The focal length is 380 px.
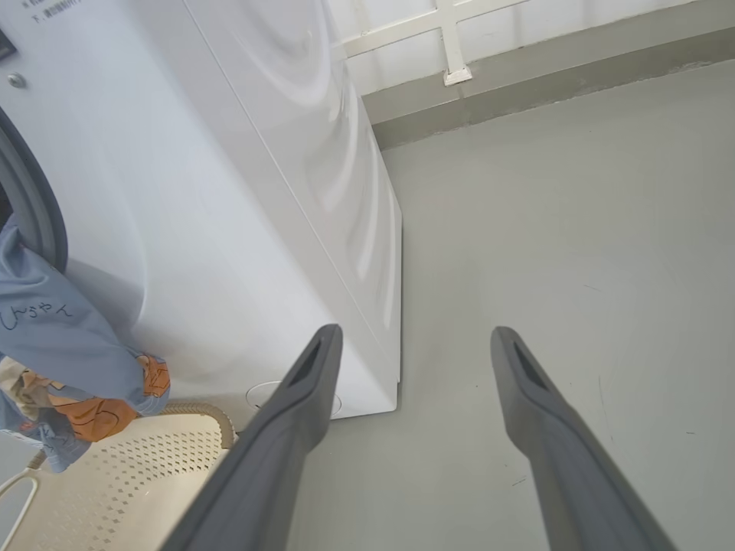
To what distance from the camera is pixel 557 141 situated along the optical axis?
68.3 centimetres

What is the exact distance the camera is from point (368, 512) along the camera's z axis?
36.4 cm

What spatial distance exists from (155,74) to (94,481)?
19.52 inches

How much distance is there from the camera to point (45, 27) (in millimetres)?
175

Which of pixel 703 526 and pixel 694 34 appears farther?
pixel 694 34

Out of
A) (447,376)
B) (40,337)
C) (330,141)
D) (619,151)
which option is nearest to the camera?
(40,337)

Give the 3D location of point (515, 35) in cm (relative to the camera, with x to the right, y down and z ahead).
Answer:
(35.9, -58.4, 86.4)

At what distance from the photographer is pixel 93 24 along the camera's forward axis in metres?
0.17

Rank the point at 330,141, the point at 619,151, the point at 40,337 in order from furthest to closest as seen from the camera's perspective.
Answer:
the point at 619,151 → the point at 330,141 → the point at 40,337

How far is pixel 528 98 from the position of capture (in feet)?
2.54

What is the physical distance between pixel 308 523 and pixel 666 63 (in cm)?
101.6

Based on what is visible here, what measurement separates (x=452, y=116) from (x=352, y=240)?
0.57m

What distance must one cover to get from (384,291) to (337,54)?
0.31m

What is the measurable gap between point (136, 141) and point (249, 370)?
224 mm

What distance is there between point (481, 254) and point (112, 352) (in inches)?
17.85

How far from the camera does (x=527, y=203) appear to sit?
0.59 metres

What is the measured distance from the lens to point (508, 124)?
789mm

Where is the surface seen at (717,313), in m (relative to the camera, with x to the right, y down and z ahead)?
(0.371, 0.040, 0.354)

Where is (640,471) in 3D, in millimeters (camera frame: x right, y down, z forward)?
(234, 169, 295)

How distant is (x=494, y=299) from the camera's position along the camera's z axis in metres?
0.48

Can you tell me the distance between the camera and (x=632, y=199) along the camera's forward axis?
0.51 meters

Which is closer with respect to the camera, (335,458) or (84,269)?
(84,269)
